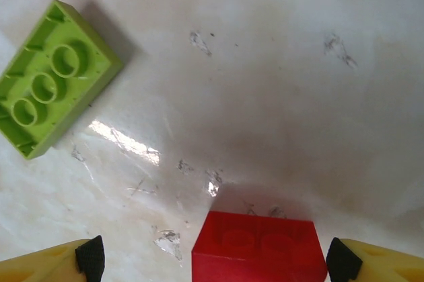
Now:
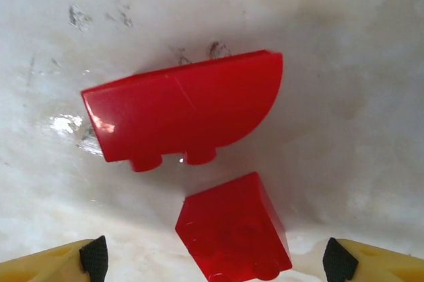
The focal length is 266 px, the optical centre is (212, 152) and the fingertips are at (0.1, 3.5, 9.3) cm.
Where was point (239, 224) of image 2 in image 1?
out of view
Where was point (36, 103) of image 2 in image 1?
[133, 206]
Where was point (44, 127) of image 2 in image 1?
[133, 223]
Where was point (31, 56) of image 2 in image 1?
[141, 179]
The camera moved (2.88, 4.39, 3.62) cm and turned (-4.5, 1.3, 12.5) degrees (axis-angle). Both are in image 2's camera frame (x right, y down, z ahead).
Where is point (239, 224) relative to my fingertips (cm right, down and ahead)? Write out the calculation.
Same point in image 1: out of view, so can't triangulate
Depth ≈ 8.5 cm
Right of the camera = (x - centre x) × depth / focal length = (239 - 212) × 8.5 / 266 = 0.9 cm
Down from the camera = (y - centre y) × depth / focal length = (224 - 152) × 8.5 / 266 = 2.3 cm
From the fingertips = (right, down, depth) - fingertips = (0.9, 2.3, 8.5) - (0.1, 3.5, 9.3) = (0.8, -1.2, -0.8) cm
Between the fingers? maybe
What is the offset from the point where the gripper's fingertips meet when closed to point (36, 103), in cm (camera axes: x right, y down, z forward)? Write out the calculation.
Same point in image 1: (133, 206)
Lens distortion: small
Without the rotation = (133, 206) rotated by (4.5, -1.3, -12.5) degrees = (139, 201)
Disparity in x = 139 - 36 = 103 px
Pixels from centre = 139 - 212 = -73 px
Depth = (focal length × move right - pixels from centre × move ahead) / disparity = (266 × 2.88 - (-73) × 3.62) / 103 = (766.08 - (-264.26)) / 103 = 1030.34 / 103 = 10.0 cm
Right of the camera = (x - centre x) × depth / focal length = (36 - 212) × 10.0 / 266 = -6.6 cm
Down from the camera = (y - centre y) × depth / focal length = (103 - 152) × 10.0 / 266 = -1.8 cm
From the fingertips = (right, down, depth) - fingertips = (-6.6, -1.8, 10.0) - (0.1, 3.5, 9.3) = (-6.7, -5.3, 0.7) cm
Between the fingers? no
